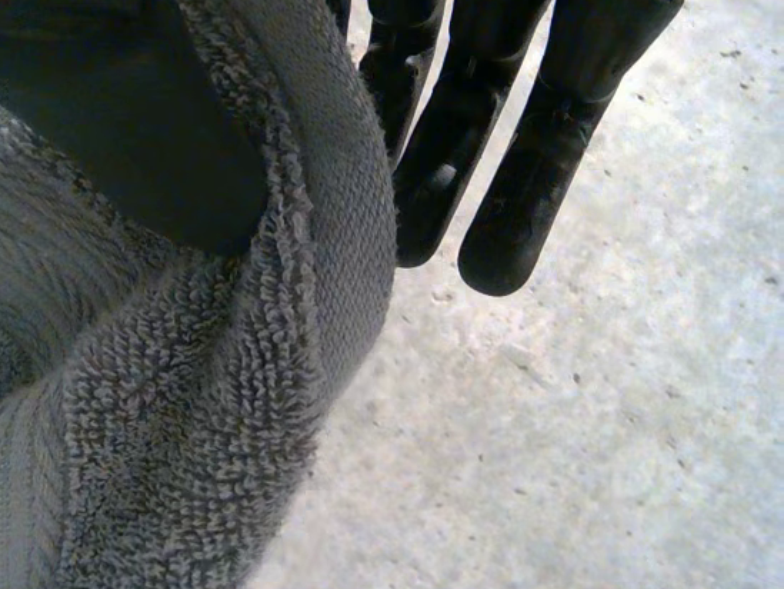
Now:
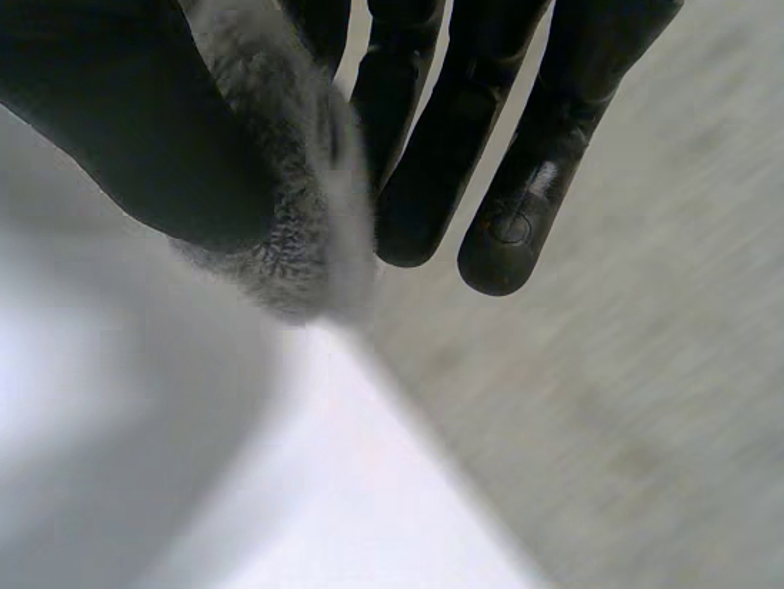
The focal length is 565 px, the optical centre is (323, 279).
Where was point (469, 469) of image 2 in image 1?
out of view
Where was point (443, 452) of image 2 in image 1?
out of view
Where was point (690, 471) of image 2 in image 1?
out of view
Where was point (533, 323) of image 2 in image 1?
[264, 575]
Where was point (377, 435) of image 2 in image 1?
out of view
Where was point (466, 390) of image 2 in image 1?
out of view
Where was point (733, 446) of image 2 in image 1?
out of view
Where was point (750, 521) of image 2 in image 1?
out of view
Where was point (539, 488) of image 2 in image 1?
out of view
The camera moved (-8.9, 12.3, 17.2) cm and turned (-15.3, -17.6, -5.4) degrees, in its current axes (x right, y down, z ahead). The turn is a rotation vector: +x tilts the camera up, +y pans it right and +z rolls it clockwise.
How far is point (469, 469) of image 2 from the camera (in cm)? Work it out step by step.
Same point in image 1: out of view, so can't triangulate
Depth ≈ 59.7 cm
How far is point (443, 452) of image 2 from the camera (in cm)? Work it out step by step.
Same point in image 1: out of view, so can't triangulate
Depth ≈ 60.7 cm
